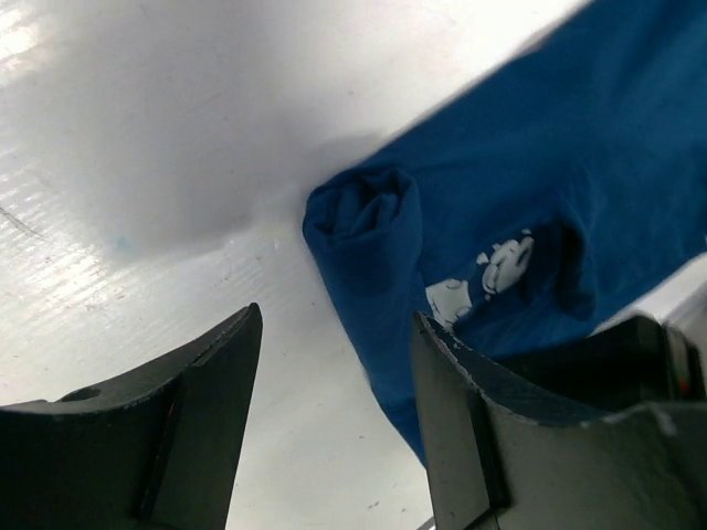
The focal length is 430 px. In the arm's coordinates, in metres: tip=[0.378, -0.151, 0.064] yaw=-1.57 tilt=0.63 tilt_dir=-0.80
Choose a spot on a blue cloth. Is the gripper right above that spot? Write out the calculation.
Blue cloth: at (544, 201)
Spot straight below the gripper: (284, 260)
Gap right in the image ≈ 0.142 m
Gap up in the image ≈ 0.012 m
Image right, in the arm's axes = (cos(yaw), sin(yaw)) = (cos(-1.57), sin(-1.57)) = (0.001, -1.000)
Image up, in the arm's axes = (-sin(yaw), cos(yaw)) = (1.000, 0.001)
Move = gap right × image right + gap up × image up = 0.142 × (0.001, -1.000) + 0.012 × (1.000, 0.001) = (0.012, -0.142) m
Target = tip + move = (0.378, -0.151) + (0.012, -0.142) = (0.390, -0.293) m
Length of the move = √(0.012² + (-0.142)²) = 0.143 m
Lined up (within 0.02 m)? 0.143 ≥ 0.02, so no
